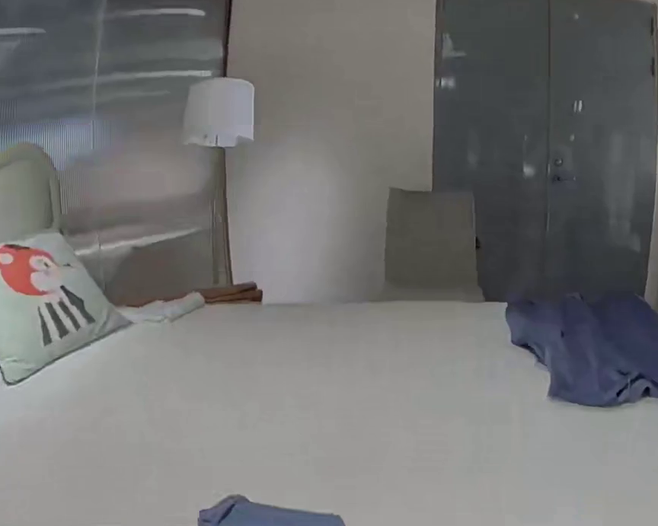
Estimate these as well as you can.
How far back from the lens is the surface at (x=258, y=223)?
About 2.87 m.
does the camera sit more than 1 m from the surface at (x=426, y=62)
Yes.
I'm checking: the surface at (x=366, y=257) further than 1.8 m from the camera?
Yes.
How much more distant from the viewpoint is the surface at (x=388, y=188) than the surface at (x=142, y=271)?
About 0.53 m.
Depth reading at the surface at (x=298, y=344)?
About 0.86 m.
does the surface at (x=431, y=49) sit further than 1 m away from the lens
Yes.
